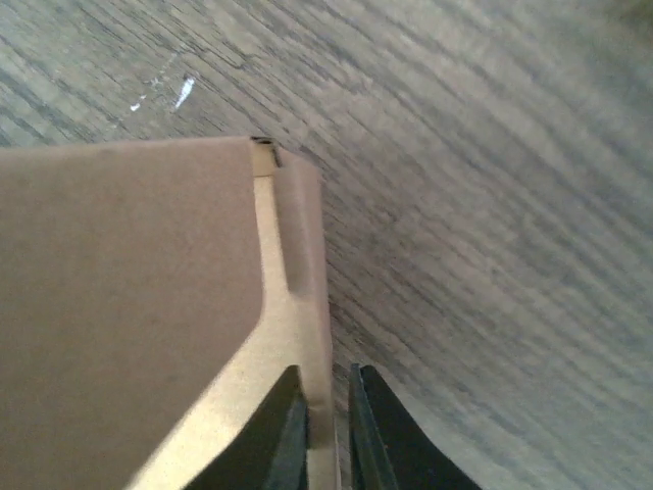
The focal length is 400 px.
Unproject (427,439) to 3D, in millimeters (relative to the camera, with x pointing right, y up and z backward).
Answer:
(16, -30, -60)

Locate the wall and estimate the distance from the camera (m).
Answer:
(306, 255), 0.124 m

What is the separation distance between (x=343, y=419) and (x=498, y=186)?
88 mm

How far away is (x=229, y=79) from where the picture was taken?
5.11 inches

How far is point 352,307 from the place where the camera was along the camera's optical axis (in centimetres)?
12.7

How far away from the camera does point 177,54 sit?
13.1 cm

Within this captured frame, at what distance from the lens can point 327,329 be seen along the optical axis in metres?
0.126

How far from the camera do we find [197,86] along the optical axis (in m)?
0.131

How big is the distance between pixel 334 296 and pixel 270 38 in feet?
0.283

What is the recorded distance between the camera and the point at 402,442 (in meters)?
0.060

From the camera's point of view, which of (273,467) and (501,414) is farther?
(501,414)

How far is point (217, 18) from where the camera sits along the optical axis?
130 millimetres

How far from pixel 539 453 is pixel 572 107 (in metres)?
0.108

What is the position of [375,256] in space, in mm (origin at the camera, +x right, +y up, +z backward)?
(16, -4, -126)

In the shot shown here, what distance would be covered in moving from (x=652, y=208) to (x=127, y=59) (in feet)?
0.572

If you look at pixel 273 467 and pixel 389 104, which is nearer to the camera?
pixel 273 467

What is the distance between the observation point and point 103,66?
13.3 cm
